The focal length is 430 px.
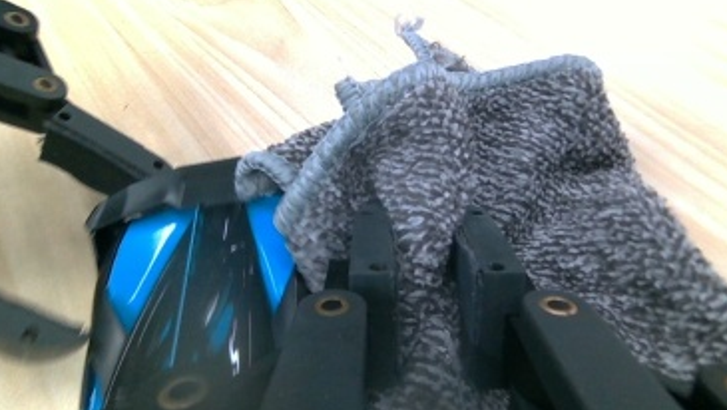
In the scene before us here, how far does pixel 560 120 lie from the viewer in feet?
0.359

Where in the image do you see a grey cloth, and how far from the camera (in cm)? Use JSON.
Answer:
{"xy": [516, 160], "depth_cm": 10.9}

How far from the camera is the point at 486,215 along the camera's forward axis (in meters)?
0.095

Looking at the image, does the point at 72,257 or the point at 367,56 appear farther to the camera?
the point at 367,56

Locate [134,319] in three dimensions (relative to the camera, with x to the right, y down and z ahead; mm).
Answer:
(-59, 30, 113)

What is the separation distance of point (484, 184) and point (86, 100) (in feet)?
0.642

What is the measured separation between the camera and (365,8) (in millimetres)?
206

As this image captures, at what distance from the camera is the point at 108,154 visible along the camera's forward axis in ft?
0.430

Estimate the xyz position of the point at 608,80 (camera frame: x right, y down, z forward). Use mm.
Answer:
(93, -47, 160)

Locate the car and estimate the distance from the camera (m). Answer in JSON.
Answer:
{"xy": [186, 301], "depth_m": 0.112}

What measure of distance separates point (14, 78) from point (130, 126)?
0.073 metres

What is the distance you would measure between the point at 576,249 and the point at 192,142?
0.151 m

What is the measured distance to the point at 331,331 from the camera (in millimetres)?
63

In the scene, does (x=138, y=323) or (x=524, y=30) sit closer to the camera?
(x=138, y=323)

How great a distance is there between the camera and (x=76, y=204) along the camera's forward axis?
176 mm

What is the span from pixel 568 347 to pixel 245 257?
0.262 ft

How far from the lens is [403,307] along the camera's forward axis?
0.085 m

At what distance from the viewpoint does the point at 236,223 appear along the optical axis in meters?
0.121

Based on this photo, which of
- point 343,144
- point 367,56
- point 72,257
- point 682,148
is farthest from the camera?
point 367,56
